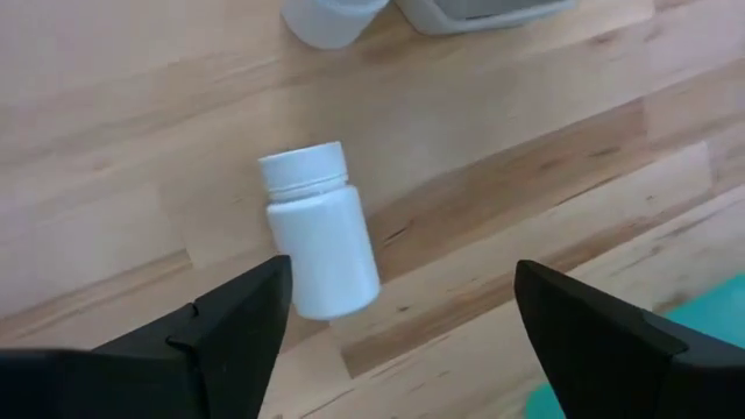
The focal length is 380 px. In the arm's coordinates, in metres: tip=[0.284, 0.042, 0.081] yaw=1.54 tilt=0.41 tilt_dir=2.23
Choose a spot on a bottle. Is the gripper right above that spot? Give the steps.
Bottle: at (314, 210)
Going straight down, the gripper lands at: (360, 247)
Gap right in the picture ≈ -0.019 m
Gap up in the picture ≈ 0.016 m
Picture right, in the arm's axes = (cos(yaw), sin(yaw)) = (cos(1.54), sin(1.54)) = (0.031, 1.000)
Picture up, in the arm's axes = (-sin(yaw), cos(yaw)) = (-1.000, 0.031)
Move = gap right × picture right + gap up × picture up = -0.019 × (0.031, 1.000) + 0.016 × (-1.000, 0.031) = (-0.017, -0.019) m
Target = tip + move = (0.284, 0.042) + (-0.017, -0.019) = (0.267, 0.023) m
Distance to move = √((-0.017)² + (-0.019)²) = 0.025 m
Lined up (within 0.02 m)? 0.025 ≥ 0.02, so no
